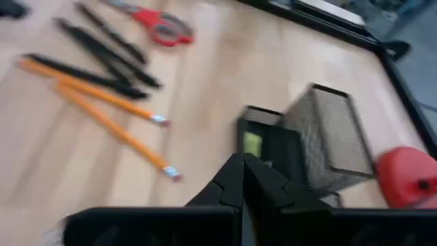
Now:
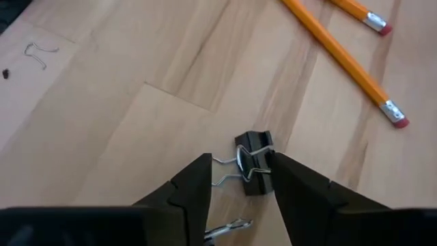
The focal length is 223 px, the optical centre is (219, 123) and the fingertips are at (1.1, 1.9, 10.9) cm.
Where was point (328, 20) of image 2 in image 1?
[128, 125]
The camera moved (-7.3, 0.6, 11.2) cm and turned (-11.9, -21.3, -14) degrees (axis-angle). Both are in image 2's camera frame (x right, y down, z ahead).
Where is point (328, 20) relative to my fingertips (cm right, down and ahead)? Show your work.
Match in image 1: (128, 125)
Lens distortion: small
With the camera's turn undone = (128, 125) rotated by (11.9, 21.3, 14) degrees = (221, 68)
Disparity in x = 221 - 328 = -107 px
Pixels from centre = 221 - 219 = 2 px
Depth = (focal length * move right - pixels from centre * move ahead) / disparity = (223 * (-7.3) - 2 * 11.2) / (-107) = (-1627.9 - 22.4) / (-107) = -1650.3 / (-107) = 15.4 cm
Right of the camera = (x - centre x) * depth / focal length = (328 - 219) * 15.4 / 223 = 7.5 cm
Down from the camera = (y - centre y) * depth / focal length = (20 - 123) * 15.4 / 223 = -7.1 cm
From the fingertips = (right, down, depth) - fingertips = (7.5, -7.1, 15.4) - (1.1, 1.9, 10.9) = (6.4, -9.0, 4.5) cm
Between the fingers? no
